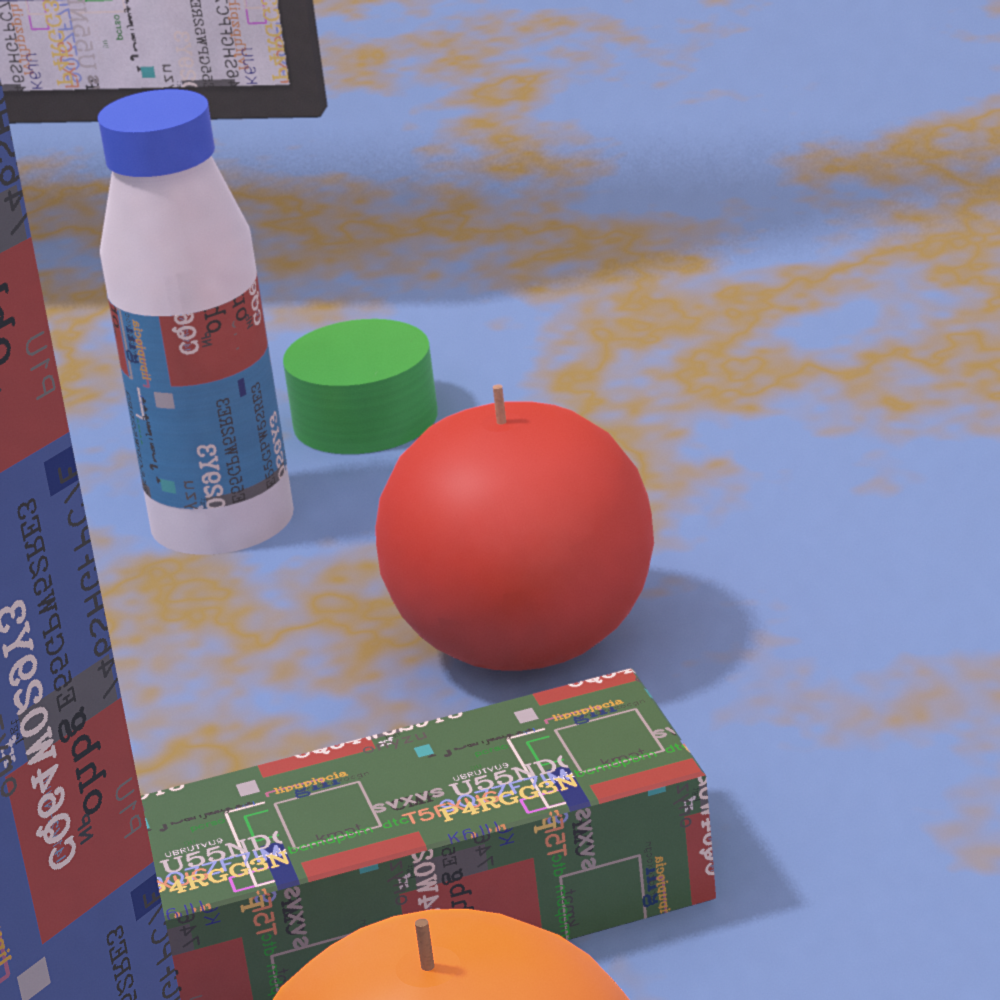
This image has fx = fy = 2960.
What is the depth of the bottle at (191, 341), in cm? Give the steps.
Real size ≈ 13.2 cm
Edge pixels: (150, 91), (226, 552)
Apparent size = √((226 − 150)² + (552 − 91)²) = 467 px
Depth = focal length × real size / apparent size = 2960 × 13.2 / 467 = 83.7 cm
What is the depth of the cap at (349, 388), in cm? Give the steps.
Real size ≈ 4.4 cm
Edge pixels: (288, 397), (433, 376)
Apparent size = √((433 − 288)² + (397 − 376)²) = 147 px
Depth = focal length × real size / apparent size = 2960 × 4.4 / 147 = 88.6 cm
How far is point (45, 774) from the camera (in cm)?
45.3
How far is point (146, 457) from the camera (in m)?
0.84
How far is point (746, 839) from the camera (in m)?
0.70
